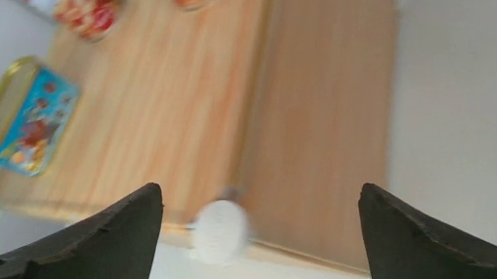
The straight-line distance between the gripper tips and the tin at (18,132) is 27 cm.
